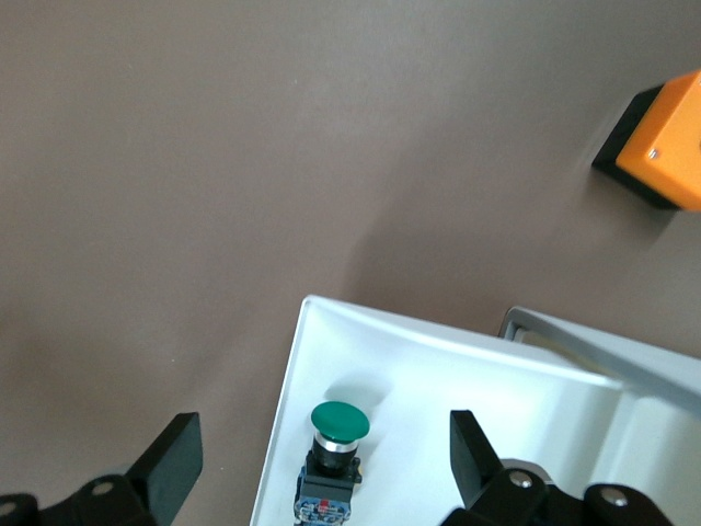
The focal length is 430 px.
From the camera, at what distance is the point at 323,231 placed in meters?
0.356

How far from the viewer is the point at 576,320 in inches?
14.92

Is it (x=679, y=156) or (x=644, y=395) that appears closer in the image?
(x=644, y=395)

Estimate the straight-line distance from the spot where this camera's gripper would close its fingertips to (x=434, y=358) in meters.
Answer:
0.143

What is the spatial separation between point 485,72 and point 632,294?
9.24 inches

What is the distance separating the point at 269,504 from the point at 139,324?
18.1cm

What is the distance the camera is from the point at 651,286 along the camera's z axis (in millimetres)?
377

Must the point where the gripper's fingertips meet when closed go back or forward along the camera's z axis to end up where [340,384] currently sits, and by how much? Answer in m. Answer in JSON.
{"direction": "forward", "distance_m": 0.124}

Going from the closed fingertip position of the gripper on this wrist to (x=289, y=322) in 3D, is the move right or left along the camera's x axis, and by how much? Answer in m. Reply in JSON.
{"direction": "left", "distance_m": 0.044}

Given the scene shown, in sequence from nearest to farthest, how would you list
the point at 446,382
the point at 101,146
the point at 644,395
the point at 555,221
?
the point at 644,395 < the point at 446,382 < the point at 101,146 < the point at 555,221

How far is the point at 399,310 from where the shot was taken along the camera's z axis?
37.0 centimetres

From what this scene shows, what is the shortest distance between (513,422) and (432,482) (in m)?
0.072

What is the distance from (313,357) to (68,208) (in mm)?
238

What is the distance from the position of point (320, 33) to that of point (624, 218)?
301 millimetres

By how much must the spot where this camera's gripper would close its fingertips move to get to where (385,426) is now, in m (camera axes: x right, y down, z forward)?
(0.033, 0.052, 0.129)

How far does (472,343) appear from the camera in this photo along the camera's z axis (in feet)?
0.805

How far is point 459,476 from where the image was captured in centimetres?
13.5

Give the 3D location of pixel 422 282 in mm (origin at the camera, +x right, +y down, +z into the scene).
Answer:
(60, 15, 367)

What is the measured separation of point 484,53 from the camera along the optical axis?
34.2 centimetres

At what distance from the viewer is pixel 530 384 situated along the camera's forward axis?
29.5 cm

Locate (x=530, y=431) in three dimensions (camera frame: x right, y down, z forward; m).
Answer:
(0.126, 0.118, 0.299)

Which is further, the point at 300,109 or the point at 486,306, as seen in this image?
the point at 486,306

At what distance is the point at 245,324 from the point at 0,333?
0.205 metres

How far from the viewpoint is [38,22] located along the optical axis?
320 mm

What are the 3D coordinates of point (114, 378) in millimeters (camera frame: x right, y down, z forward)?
(-207, 99, 364)

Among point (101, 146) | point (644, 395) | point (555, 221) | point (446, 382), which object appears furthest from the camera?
point (555, 221)

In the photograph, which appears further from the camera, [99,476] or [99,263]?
[99,476]
